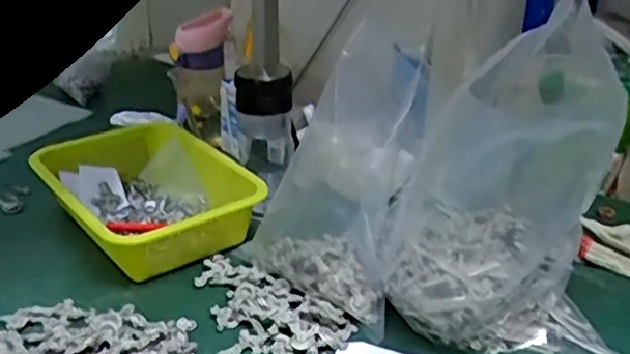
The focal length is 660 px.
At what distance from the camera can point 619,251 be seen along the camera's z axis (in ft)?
2.417

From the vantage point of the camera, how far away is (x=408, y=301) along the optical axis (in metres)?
0.609

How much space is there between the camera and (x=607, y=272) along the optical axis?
0.726 m

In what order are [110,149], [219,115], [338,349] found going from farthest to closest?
1. [219,115]
2. [110,149]
3. [338,349]

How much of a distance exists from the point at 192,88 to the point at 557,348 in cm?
65.9

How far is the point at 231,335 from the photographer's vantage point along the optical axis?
2.044 ft

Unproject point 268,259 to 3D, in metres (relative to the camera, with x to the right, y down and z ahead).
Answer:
(-0.050, 0.090, 0.722)

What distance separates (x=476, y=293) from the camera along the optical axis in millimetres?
581

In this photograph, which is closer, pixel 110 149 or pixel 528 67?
pixel 528 67

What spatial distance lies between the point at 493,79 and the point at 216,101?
1.494ft

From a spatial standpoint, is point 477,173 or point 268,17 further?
point 268,17

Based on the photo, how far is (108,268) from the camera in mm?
725

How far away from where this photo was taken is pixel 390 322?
62.8cm

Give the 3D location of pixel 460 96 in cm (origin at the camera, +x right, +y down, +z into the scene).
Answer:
(18.0, -9.9, 82.0)

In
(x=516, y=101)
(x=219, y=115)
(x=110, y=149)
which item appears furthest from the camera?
(x=219, y=115)

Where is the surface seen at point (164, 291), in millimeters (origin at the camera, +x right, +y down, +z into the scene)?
(-158, 120, 695)

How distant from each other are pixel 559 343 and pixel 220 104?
61.3 centimetres

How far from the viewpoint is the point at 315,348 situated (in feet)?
1.966

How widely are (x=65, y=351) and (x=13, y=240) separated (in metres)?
0.278

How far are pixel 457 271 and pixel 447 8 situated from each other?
16.00 inches

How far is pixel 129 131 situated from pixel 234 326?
377 millimetres

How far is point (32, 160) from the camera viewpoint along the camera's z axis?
808 millimetres
